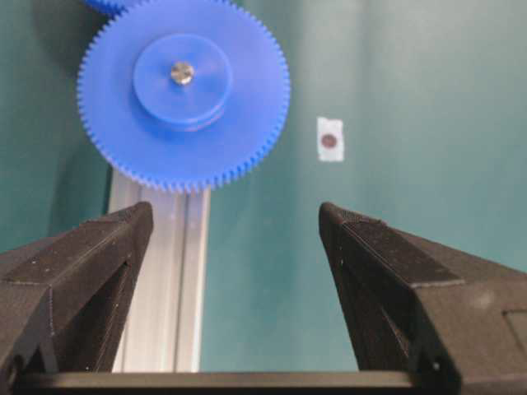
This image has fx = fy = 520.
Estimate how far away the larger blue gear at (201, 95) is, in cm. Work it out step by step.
Physical size: about 12.2 cm
Edges: (78, 95), (289, 95)
Apparent size = 289 - 78 = 211 px
Distance from the camera = focal length * physical size / apparent size = 520 * 12.2 / 211 = 30.1 cm
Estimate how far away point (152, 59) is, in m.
0.297
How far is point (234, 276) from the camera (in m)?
0.340
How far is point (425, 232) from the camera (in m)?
0.354
